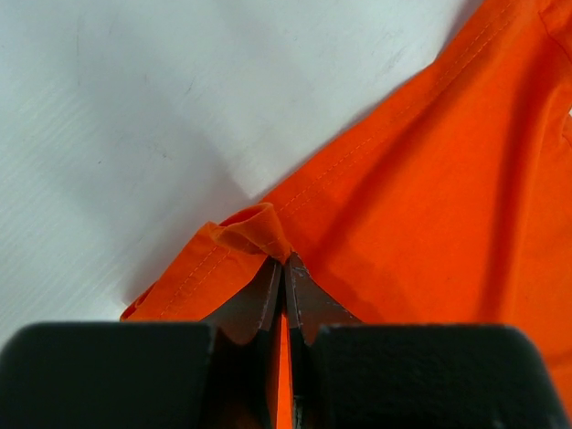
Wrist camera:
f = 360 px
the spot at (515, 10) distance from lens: 202 millimetres
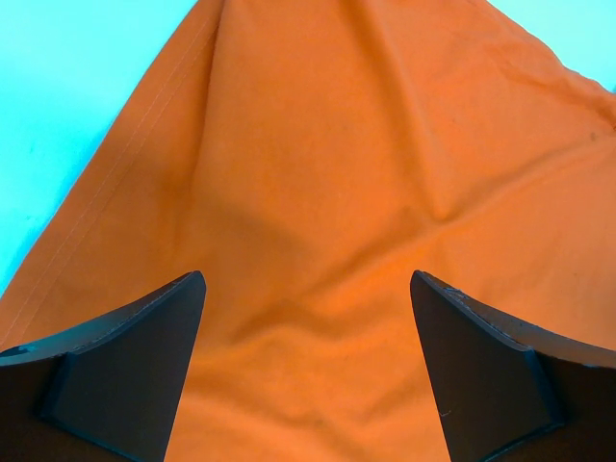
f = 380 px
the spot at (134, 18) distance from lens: 201 millimetres
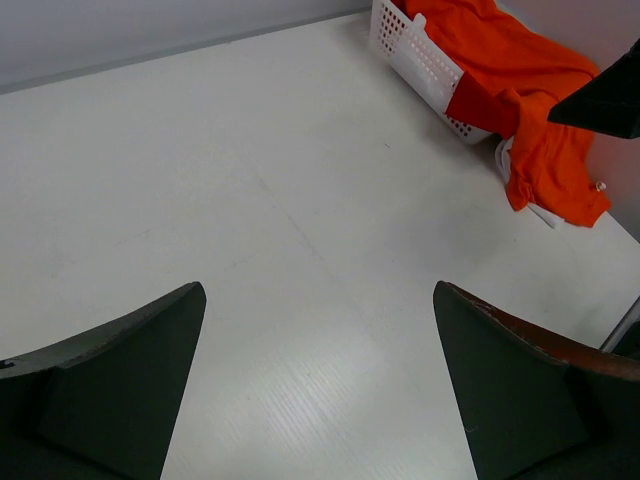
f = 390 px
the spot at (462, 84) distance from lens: 561 millimetres
